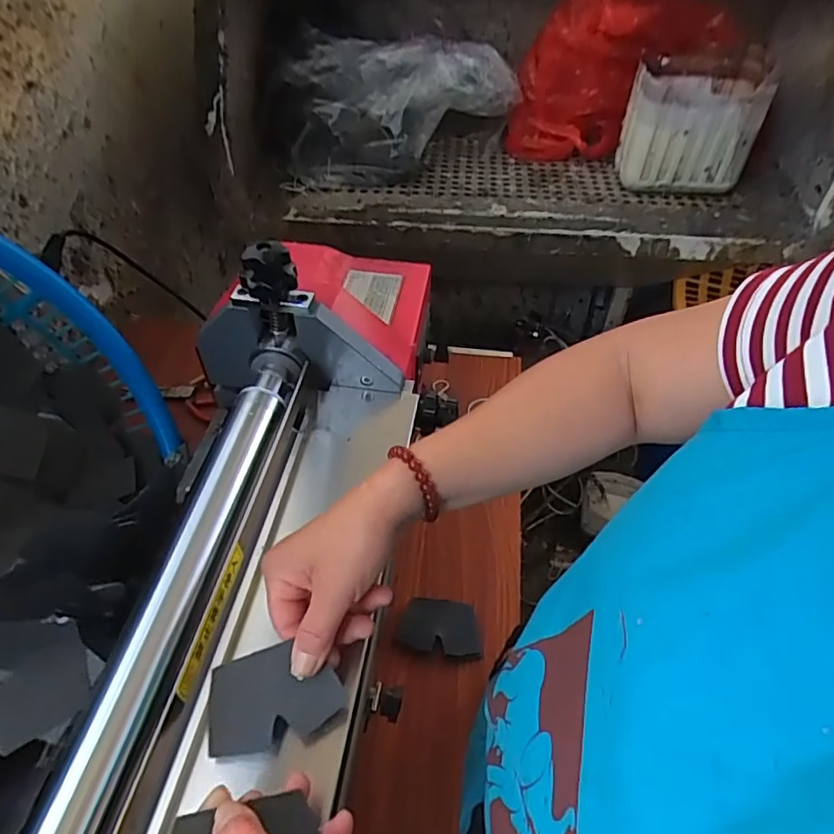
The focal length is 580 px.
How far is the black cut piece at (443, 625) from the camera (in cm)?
59.2
